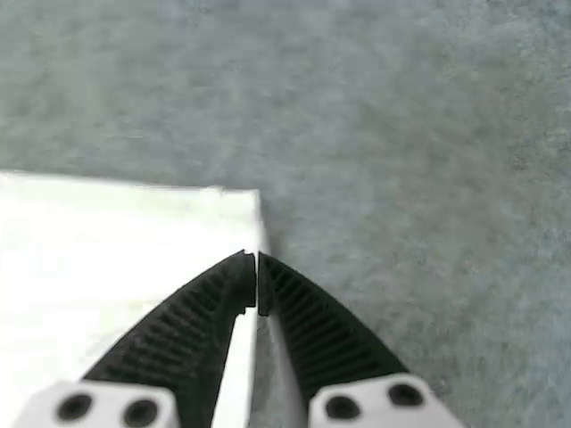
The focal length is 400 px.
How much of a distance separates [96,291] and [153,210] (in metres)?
0.052

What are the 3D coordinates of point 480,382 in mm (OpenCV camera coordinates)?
(118, 103, 241)

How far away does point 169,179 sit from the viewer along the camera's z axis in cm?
20.6

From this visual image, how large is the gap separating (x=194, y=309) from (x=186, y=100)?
0.128 metres

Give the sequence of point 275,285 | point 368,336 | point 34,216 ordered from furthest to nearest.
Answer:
point 34,216 > point 275,285 > point 368,336

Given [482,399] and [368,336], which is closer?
[368,336]

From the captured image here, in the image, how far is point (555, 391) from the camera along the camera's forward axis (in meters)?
0.247

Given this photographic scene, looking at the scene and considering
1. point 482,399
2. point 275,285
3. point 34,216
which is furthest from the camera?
point 482,399

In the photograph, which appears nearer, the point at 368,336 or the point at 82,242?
the point at 368,336

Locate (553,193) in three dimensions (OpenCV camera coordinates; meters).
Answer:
(0.152, -0.008, 0.226)

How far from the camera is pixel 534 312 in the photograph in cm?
23.7

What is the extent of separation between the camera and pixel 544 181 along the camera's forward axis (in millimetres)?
225

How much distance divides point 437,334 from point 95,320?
188 mm

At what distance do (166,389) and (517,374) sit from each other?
0.787 feet

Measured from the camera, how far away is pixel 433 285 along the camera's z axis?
0.229 m

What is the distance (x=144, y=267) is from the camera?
21.1cm

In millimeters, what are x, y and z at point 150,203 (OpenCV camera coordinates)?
(-66, -3, 206)

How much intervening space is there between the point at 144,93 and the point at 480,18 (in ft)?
0.568

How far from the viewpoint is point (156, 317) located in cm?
9.8

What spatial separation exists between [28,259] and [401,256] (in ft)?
0.639

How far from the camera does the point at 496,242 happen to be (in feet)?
0.749

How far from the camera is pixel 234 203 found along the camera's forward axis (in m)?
0.207
